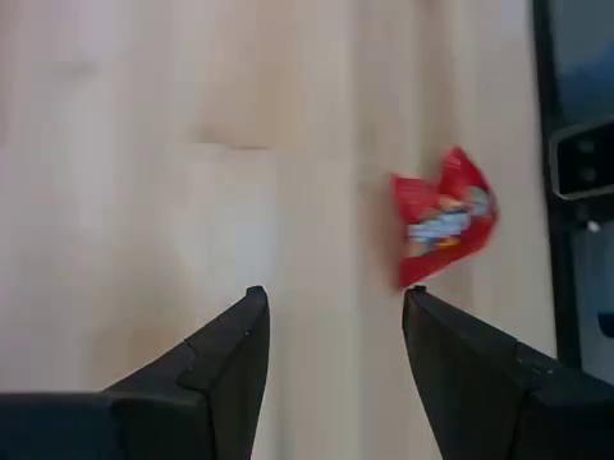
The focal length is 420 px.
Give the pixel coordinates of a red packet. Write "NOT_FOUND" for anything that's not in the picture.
(443, 230)

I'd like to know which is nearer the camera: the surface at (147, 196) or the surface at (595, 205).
surface at (147, 196)

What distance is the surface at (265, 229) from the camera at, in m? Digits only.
0.22

